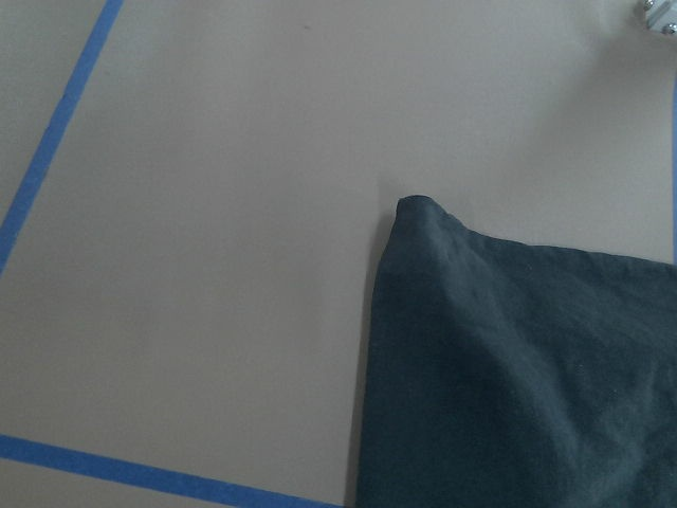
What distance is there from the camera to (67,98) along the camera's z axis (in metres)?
0.285

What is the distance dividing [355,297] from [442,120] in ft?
0.442

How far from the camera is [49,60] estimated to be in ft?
0.950

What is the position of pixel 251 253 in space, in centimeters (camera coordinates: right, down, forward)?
(-4.9, -0.2, 27.6)

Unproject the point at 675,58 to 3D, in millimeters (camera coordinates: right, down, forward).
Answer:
(258, -152, 374)

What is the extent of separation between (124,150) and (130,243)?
56mm

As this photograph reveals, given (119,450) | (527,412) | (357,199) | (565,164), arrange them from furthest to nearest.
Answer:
(565,164)
(357,199)
(527,412)
(119,450)

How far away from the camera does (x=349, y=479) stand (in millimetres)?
252

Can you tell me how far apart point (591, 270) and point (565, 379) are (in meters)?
0.074

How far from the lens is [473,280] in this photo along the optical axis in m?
0.280

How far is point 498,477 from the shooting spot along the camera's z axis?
9.87 inches

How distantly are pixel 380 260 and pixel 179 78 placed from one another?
0.165 m

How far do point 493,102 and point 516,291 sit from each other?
0.133 m

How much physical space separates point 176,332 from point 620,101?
13.35 inches

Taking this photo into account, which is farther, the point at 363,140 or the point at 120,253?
the point at 363,140

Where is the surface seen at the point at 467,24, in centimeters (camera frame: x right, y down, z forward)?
(9.1, -16.5, 35.0)

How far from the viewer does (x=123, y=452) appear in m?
0.238

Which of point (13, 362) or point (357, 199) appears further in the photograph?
point (357, 199)

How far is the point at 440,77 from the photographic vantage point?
1.092 ft

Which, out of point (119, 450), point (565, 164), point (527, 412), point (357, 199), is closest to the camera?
point (119, 450)

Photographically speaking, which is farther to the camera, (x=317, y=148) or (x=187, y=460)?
(x=317, y=148)

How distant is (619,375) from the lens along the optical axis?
0.286 m

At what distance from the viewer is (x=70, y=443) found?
23.5 cm
